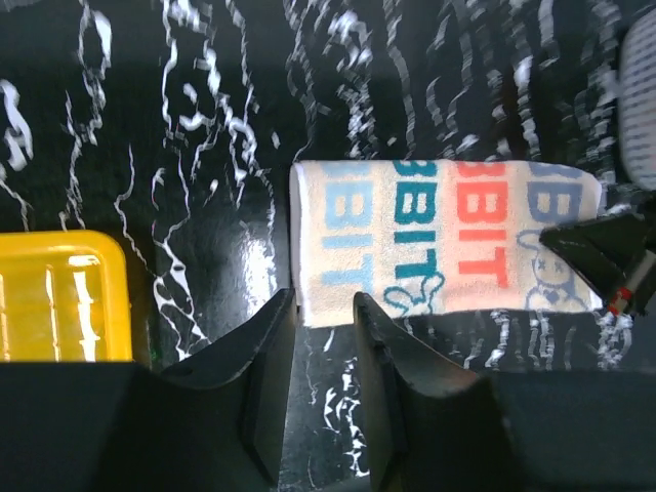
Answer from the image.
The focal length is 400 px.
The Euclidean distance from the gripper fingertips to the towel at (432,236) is 8.1 in.
